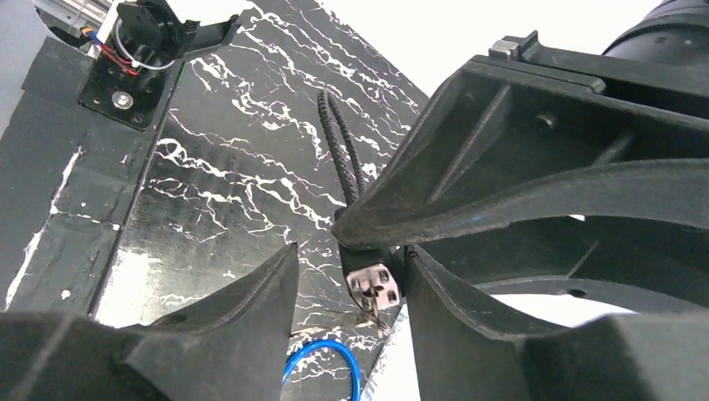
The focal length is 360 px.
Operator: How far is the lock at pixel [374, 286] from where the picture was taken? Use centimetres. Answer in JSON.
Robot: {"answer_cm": 13.3}
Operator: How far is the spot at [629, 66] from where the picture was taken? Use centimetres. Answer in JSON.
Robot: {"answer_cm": 11.0}
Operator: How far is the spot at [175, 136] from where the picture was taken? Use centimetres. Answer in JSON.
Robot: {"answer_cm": 44.4}
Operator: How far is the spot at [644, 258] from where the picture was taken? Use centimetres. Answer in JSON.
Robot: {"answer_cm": 12.6}
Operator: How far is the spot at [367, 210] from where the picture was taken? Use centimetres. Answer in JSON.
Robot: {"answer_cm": 13.2}
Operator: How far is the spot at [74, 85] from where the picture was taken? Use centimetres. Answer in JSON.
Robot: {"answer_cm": 37.8}
